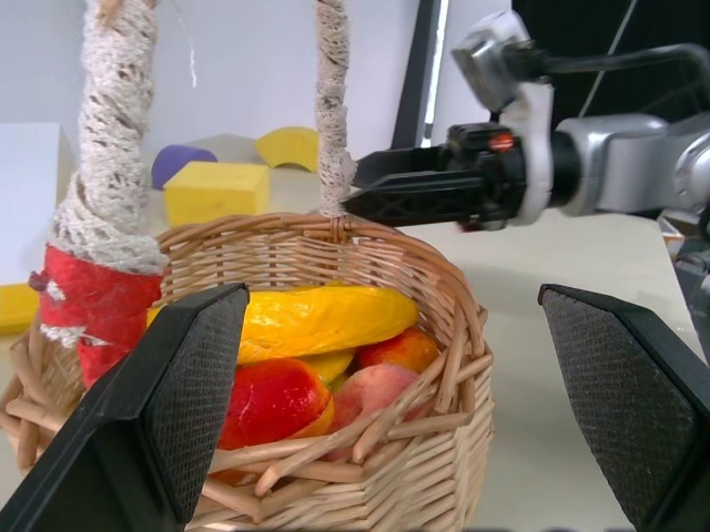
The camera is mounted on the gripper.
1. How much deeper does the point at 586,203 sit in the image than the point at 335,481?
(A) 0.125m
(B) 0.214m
A
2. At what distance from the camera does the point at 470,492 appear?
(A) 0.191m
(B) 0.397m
A
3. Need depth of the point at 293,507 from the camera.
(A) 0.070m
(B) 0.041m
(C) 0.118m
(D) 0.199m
C
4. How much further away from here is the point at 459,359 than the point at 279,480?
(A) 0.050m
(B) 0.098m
A
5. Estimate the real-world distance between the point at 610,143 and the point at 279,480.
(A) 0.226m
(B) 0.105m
A
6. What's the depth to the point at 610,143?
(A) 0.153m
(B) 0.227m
B
